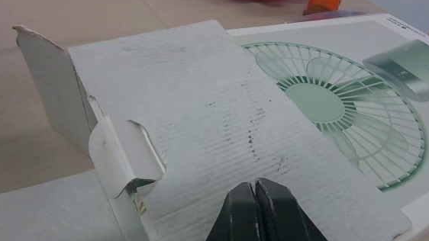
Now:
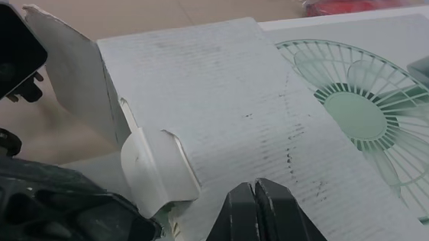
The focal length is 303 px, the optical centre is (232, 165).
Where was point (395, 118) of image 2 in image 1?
[352, 103]
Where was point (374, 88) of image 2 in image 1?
[332, 79]
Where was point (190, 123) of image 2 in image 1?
[155, 113]
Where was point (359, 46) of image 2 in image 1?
[316, 47]
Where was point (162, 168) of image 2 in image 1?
[127, 150]
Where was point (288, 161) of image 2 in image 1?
[250, 141]
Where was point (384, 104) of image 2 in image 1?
[341, 92]
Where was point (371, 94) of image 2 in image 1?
[329, 84]
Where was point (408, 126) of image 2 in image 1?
[365, 110]
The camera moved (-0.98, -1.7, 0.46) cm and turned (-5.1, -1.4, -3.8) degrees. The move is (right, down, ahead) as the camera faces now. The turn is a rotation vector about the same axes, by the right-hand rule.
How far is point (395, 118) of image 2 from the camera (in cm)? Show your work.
Same point in image 1: (352, 103)
Lens distortion: small
Without the rotation = (352, 103) rotated by (5.1, 1.4, 3.8) degrees = (368, 82)
Shift in y = 82 - 118 = -36 px
Pixels from centre = 82 - 165 = -83 px
Depth = (focal length × move down - pixels from centre × move ahead) / shift = (303 × (-1.7) - (-83) × 0.46) / (-36) = (-515.1 - (-38.18)) / (-36) = -476.92 / (-36) = 13.2 cm
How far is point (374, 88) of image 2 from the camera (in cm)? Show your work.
Same point in image 1: (332, 79)
Lens distortion: small
Without the rotation = (332, 79) rotated by (5.1, 1.4, 3.8) degrees = (350, 56)
Shift in y = 56 - 88 = -32 px
Pixels from centre = 56 - 165 = -109 px
Depth = (focal length × move down - pixels from centre × move ahead) / shift = (303 × (-1.7) - (-109) × 0.46) / (-32) = (-515.1 - (-50.14)) / (-32) = -464.96 / (-32) = 14.5 cm
